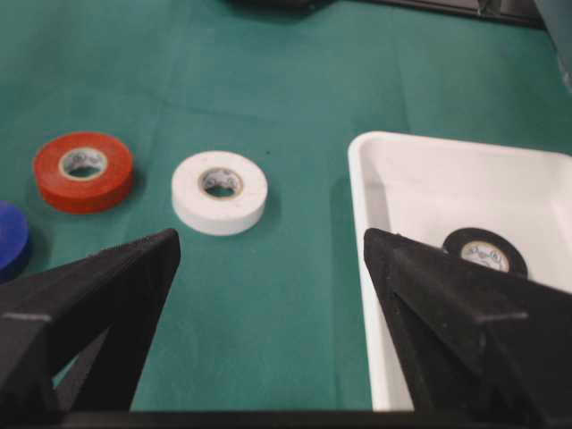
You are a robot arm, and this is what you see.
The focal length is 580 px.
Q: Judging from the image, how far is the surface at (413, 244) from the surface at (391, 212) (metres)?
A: 0.345 m
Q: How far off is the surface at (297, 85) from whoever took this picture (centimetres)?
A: 56.3 cm, roughly.
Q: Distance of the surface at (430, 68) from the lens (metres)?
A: 0.620 m or so.
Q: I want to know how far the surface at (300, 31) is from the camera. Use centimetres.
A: 62.9 cm or so.
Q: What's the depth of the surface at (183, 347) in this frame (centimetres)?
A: I'd estimate 36.2 cm.
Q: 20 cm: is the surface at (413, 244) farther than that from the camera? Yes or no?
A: no
